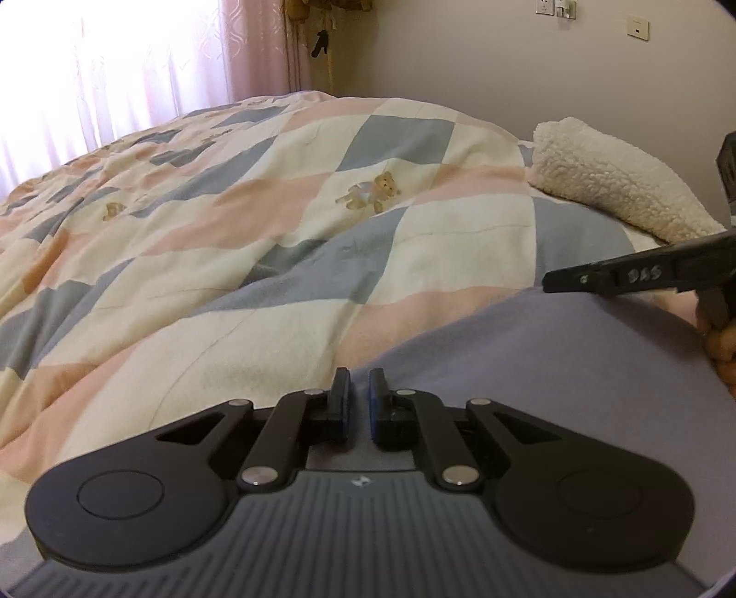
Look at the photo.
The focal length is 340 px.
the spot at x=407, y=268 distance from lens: 10.0 inches.
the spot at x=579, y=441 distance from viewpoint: 2.6 inches.
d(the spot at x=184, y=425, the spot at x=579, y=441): 3.9 inches.
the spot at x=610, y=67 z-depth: 32.3 inches.
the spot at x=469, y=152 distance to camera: 17.7 inches.
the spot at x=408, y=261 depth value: 10.4 inches.
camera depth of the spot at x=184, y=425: 3.0 inches.
